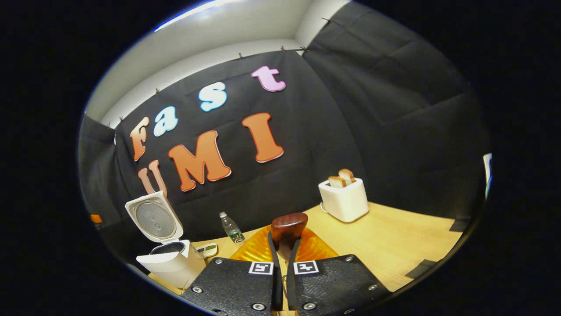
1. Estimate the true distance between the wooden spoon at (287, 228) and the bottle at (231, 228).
Approximately 49.5 cm.
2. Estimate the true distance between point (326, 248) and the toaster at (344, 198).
Approximately 38.2 cm.
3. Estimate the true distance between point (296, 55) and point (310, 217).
Approximately 126.1 cm.
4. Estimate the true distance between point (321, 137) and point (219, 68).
Approximately 90.4 cm.
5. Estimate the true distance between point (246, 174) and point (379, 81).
Approximately 91.9 cm.
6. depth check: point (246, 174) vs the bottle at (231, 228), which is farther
Point (246, 174).
